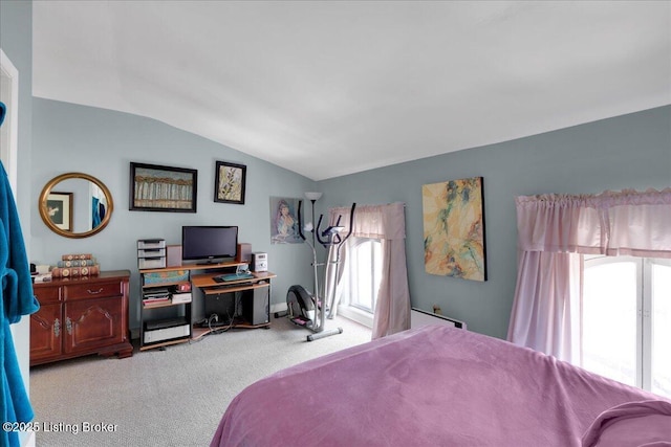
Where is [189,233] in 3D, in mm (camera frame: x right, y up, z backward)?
(-1875, -134, -3580)

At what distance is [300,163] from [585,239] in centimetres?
333

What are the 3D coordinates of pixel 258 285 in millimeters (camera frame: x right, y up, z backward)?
(-1032, -829, -3740)

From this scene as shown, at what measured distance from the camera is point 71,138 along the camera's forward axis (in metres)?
3.10

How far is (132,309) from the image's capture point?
3.41 m

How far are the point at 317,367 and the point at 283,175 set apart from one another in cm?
356

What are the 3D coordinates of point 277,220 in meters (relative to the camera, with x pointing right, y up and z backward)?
(-0.94, 0.05, -4.52)

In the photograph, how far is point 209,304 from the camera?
12.8 feet

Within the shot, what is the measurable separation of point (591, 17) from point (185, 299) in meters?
3.98

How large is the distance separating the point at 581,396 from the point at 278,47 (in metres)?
2.48

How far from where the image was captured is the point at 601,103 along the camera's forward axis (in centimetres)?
177

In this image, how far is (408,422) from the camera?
3.51 ft

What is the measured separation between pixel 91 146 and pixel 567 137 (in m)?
4.65

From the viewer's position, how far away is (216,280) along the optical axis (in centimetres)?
352

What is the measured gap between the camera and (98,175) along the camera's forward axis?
323cm

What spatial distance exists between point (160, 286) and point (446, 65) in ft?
11.7

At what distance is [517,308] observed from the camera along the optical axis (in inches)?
87.9

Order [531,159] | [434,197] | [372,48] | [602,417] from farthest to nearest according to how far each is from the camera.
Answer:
[434,197], [531,159], [372,48], [602,417]

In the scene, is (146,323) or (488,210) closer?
(488,210)

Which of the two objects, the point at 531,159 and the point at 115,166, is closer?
the point at 531,159

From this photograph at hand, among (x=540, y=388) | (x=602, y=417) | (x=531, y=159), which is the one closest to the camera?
(x=602, y=417)

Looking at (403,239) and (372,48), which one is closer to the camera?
(372,48)

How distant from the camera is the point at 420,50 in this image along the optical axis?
64.2 inches
